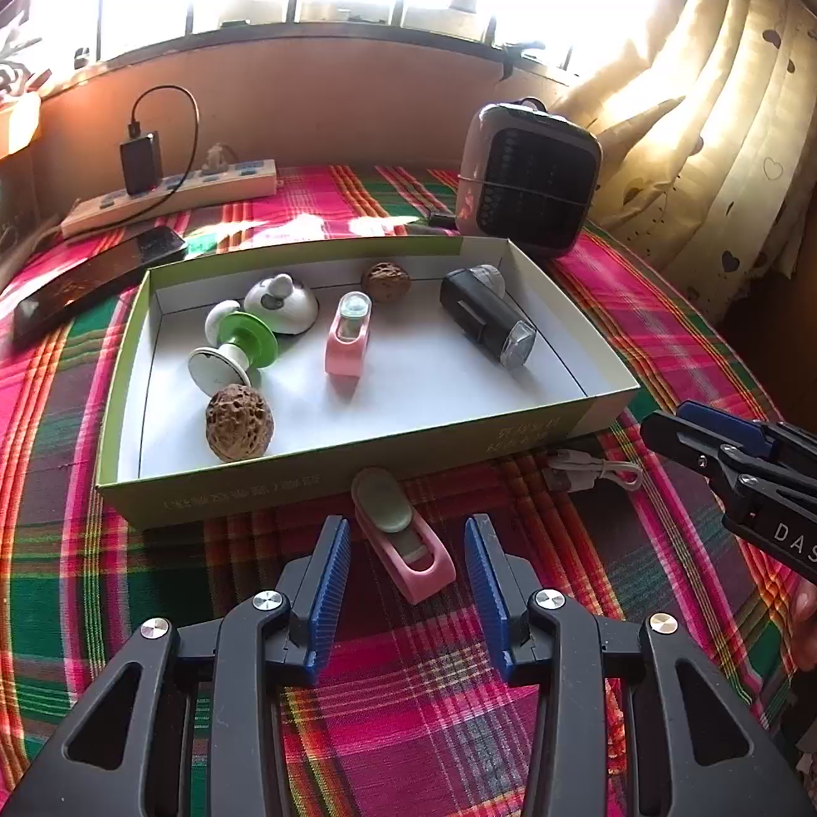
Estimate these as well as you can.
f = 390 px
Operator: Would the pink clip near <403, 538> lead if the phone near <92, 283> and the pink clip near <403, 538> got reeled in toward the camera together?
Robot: Yes
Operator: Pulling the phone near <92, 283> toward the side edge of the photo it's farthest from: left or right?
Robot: Right
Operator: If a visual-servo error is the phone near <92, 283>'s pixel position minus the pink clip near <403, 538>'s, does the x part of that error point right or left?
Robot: Left
